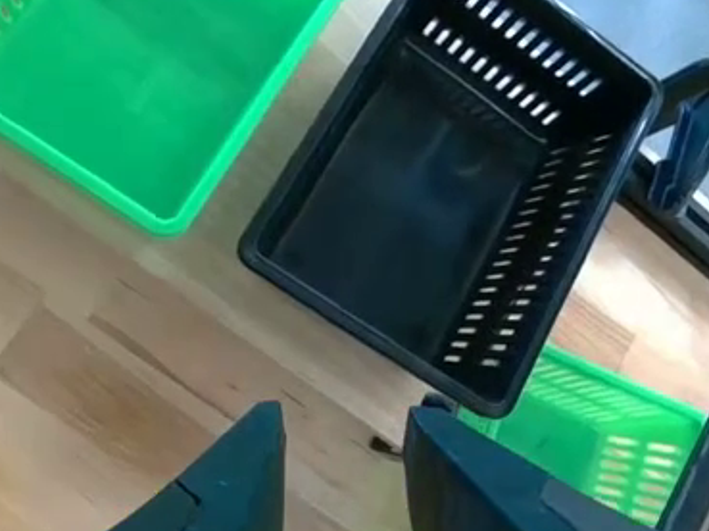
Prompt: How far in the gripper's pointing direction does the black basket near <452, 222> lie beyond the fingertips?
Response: The approach depth from the fingertips to the black basket near <452, 222> is about 191 millimetres.

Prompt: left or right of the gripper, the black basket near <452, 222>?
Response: In this image, the black basket near <452, 222> sits on the gripper's right.

